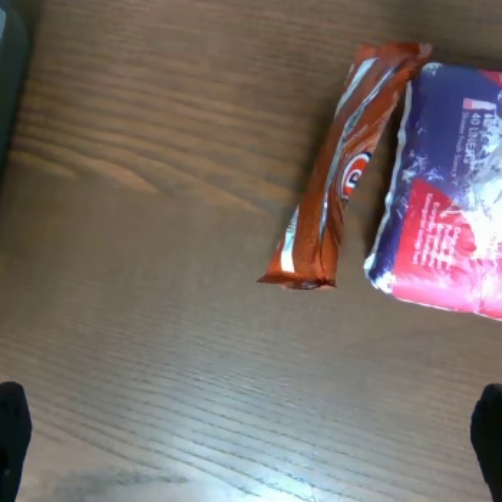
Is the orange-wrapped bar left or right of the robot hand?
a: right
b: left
a: right
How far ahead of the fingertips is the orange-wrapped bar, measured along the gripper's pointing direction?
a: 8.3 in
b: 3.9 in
a: 8.3 in
